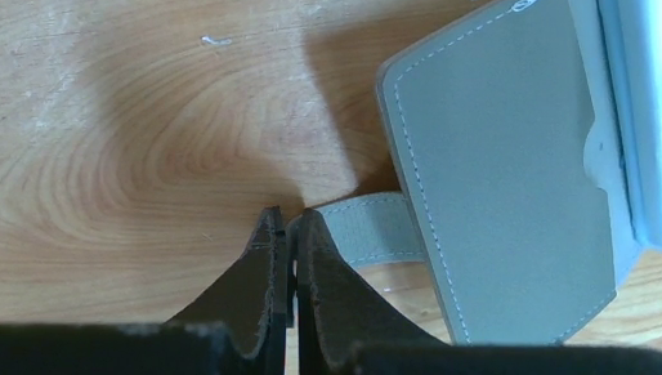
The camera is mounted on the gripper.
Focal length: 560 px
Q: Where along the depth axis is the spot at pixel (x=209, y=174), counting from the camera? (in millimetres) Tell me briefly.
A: I'd say 143mm.
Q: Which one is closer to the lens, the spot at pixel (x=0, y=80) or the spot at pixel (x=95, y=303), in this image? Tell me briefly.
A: The spot at pixel (x=0, y=80) is nearer.
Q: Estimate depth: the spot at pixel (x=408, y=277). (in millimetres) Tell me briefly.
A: Estimated at 176mm.
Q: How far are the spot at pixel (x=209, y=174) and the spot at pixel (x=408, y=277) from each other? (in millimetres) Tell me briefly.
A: The distance is about 72mm.
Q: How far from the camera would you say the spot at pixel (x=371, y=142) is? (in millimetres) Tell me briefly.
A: Somewhere near 153mm.
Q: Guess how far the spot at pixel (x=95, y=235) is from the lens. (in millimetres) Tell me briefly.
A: It's 140mm away.
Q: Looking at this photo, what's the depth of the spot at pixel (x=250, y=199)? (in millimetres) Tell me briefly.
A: About 149mm from the camera.
